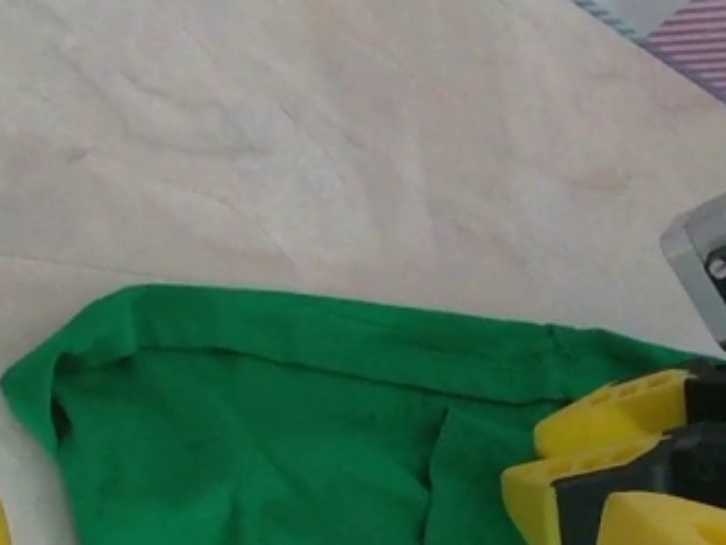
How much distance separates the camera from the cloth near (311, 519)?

297 mm

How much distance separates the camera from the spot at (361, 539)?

305 mm

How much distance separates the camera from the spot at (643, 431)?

325 mm

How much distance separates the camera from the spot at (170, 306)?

309 mm

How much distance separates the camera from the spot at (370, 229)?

388 mm

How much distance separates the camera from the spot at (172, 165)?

345 mm

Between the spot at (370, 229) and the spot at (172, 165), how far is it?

94 mm

